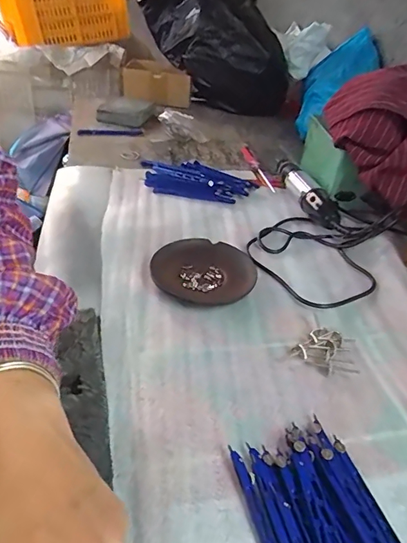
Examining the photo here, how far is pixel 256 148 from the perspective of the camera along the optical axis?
2.714 feet

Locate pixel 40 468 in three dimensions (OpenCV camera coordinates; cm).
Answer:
(-7.9, 9.6, 20.6)

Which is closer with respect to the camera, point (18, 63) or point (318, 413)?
point (318, 413)

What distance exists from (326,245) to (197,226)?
0.173 meters

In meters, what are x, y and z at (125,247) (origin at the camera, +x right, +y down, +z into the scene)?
(-0.090, -0.027, 0.488)

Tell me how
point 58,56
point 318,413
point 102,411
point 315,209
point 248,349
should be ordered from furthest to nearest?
1. point 58,56
2. point 315,209
3. point 248,349
4. point 318,413
5. point 102,411

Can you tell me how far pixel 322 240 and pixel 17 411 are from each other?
17.30 inches

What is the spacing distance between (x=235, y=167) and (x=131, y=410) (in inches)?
20.31

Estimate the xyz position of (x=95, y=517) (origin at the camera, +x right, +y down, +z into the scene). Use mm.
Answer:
(-51, 117, 202)

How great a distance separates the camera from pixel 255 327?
0.428 metres

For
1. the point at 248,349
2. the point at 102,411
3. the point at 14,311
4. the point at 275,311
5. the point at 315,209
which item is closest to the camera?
the point at 14,311

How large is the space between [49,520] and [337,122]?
0.589 m

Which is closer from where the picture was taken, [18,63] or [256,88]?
[256,88]

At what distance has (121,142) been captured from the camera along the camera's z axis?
2.522 ft

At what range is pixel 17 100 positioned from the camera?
4.033 feet

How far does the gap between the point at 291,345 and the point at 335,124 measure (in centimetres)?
36.4

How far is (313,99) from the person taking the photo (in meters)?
0.848

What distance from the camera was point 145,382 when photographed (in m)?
0.353

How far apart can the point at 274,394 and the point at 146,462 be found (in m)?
0.123

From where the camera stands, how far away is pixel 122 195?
1.937 feet

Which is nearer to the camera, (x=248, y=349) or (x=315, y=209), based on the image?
(x=248, y=349)

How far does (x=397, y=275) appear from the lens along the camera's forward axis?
1.615 ft

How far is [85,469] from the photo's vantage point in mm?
222
